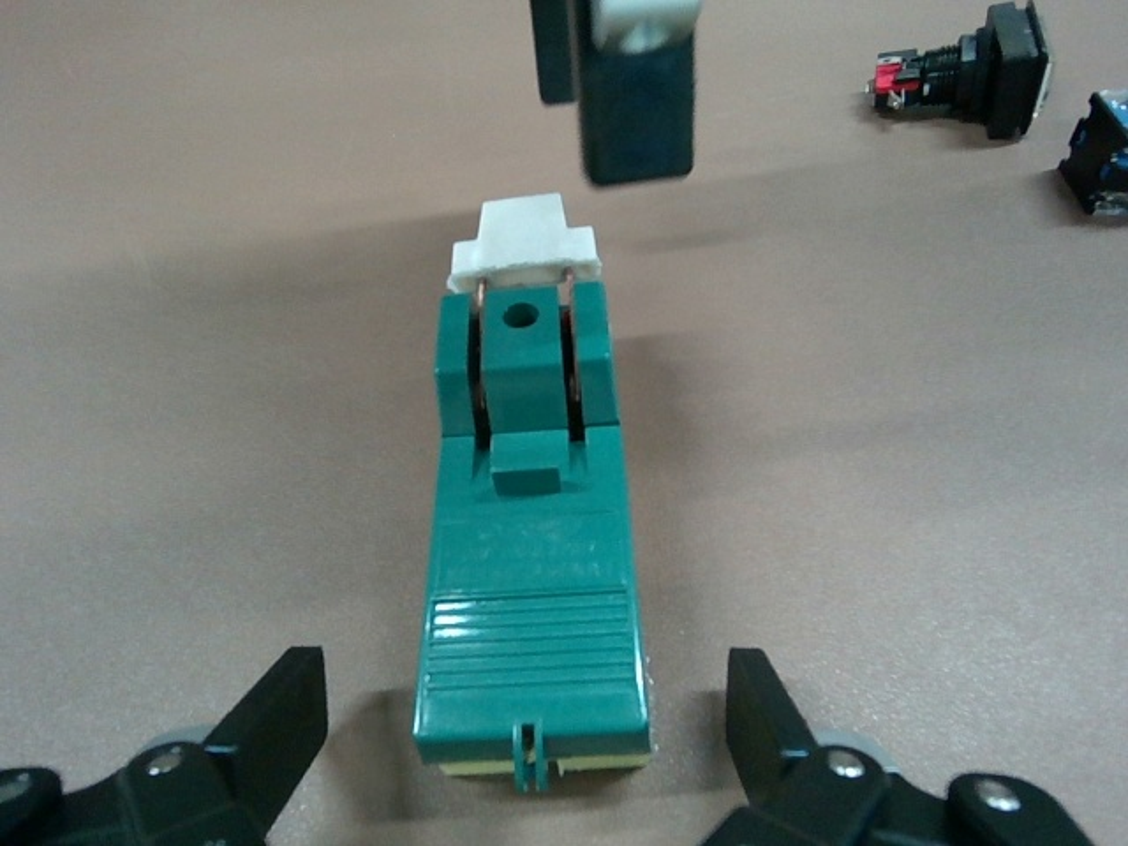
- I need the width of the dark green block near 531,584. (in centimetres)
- roughly 4.2 cm
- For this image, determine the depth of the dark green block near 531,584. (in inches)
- roughly 5.3 in
